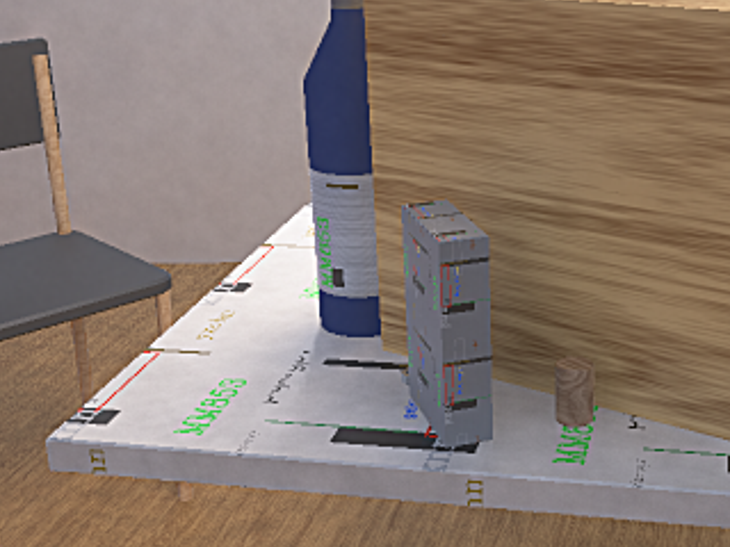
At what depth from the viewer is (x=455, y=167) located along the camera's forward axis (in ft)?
3.359

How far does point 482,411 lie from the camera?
950mm

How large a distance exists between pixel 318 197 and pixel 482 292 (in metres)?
0.271

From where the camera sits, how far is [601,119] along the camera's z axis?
925 mm

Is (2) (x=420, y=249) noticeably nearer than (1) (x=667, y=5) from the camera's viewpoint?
No

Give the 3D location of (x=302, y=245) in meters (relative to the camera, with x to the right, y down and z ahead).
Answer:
(-0.070, -0.032, 1.433)

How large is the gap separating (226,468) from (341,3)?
410mm

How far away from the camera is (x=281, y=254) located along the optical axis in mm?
1406

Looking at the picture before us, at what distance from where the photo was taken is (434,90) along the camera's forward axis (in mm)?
1014

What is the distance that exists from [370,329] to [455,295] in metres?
0.262

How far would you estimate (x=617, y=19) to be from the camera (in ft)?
2.927

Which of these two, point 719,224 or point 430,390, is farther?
point 430,390

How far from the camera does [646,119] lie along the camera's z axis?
2.954ft

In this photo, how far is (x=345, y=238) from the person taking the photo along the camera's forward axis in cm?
113.7

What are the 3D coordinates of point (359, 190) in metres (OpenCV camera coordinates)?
(-0.005, -0.074, 1.119)

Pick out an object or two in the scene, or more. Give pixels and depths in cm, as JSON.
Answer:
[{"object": "cylinder", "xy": [573, 390], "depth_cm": 96.0}, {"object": "box", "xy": [448, 320], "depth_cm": 91.8}, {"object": "bottle", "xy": [343, 172], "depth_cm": 111.6}]

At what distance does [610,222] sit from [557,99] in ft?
0.332
